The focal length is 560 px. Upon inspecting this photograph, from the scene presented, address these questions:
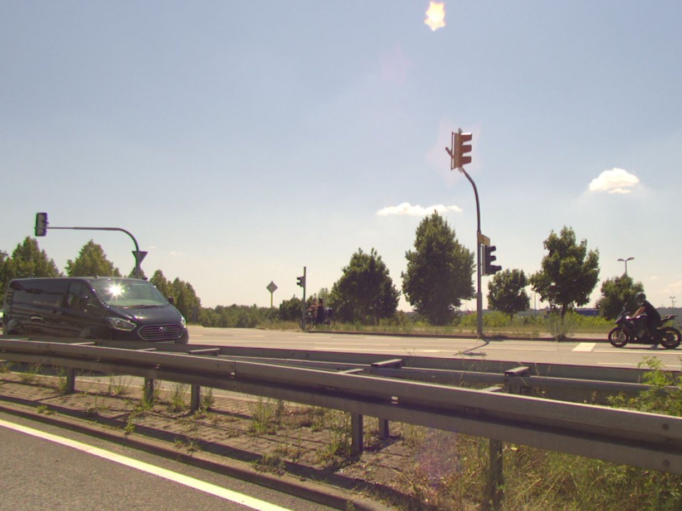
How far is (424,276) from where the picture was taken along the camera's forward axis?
38569 mm

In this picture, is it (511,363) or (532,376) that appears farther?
(511,363)

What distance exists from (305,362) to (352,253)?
152 ft

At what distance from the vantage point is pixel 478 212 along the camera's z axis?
21.9m

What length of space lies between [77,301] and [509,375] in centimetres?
916

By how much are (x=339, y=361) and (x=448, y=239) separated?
27.3m

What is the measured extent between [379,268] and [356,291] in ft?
11.2

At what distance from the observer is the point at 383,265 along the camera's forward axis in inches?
2254

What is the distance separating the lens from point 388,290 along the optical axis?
71.0 metres

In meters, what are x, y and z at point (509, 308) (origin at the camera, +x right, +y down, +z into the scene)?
(16.53, 5.06, 52.96)

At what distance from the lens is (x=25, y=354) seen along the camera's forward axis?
27.2 ft

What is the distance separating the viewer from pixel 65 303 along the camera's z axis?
488 inches

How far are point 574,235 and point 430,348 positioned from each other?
26.5 meters

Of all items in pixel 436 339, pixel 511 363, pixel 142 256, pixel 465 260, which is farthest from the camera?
pixel 465 260

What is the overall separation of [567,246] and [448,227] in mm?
8517

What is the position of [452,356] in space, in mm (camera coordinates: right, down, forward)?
(2855, 2494, 13857)

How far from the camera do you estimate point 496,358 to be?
13.4m

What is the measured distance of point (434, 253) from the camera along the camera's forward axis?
37853mm

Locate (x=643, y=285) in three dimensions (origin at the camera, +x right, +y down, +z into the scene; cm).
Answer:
(2474, 235, 4373)

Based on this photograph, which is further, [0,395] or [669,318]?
[669,318]

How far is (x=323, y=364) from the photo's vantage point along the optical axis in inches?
487

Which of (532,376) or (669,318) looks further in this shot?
(669,318)

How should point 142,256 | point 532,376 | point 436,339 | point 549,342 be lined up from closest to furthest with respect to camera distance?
1. point 532,376
2. point 549,342
3. point 436,339
4. point 142,256
